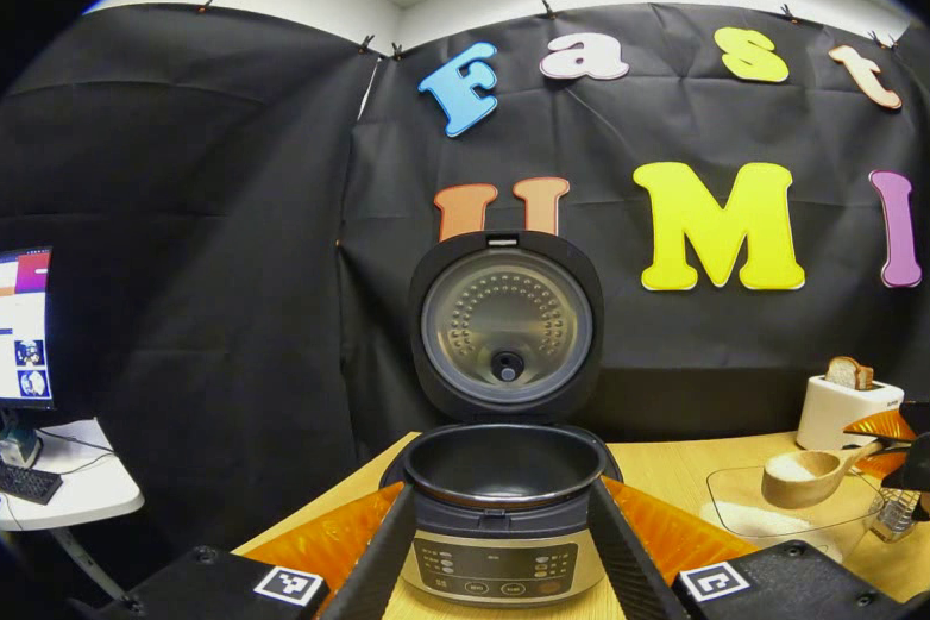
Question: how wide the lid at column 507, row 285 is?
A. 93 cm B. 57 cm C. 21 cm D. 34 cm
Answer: C

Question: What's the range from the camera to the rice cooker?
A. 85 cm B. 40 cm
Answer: B

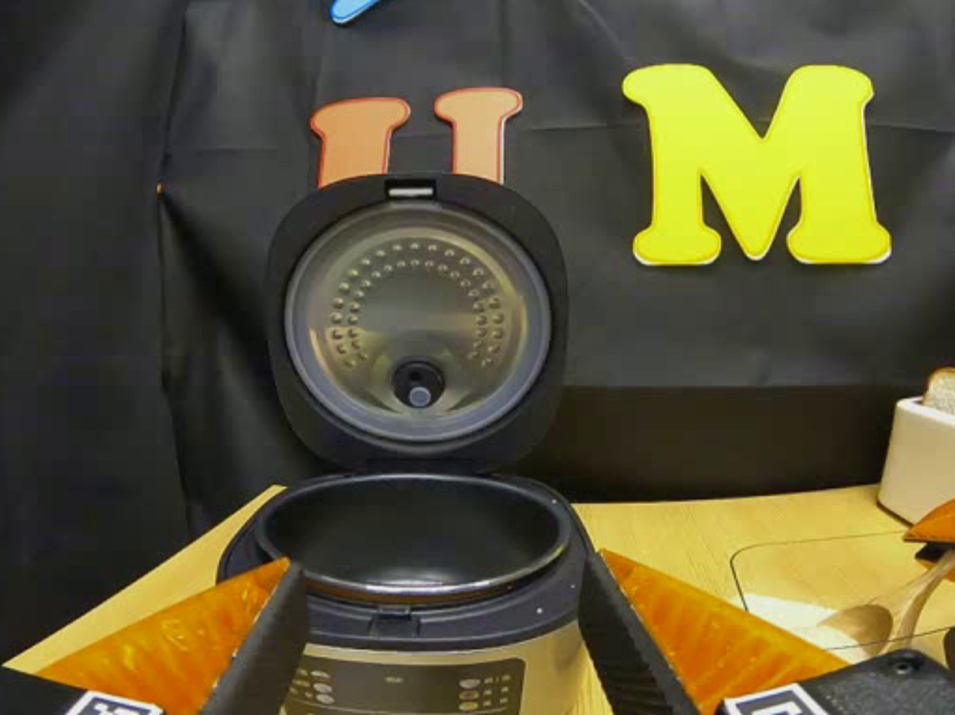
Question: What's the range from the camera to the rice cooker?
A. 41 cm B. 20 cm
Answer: A

